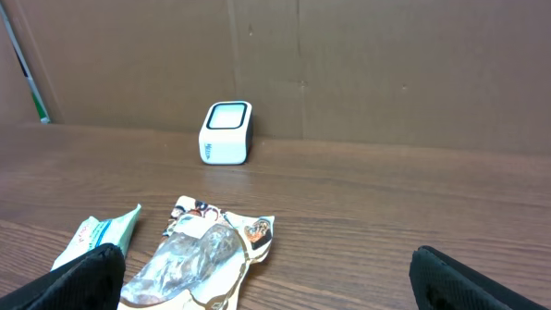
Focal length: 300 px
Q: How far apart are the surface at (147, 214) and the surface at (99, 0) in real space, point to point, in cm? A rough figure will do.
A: ~56cm
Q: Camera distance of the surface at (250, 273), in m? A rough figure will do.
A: ~0.33m
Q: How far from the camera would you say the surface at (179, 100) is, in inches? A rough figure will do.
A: ~29in
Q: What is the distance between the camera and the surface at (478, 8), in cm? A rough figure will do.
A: ~47cm
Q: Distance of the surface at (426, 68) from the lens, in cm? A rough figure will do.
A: ~53cm
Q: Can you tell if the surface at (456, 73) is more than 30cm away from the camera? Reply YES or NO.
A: YES
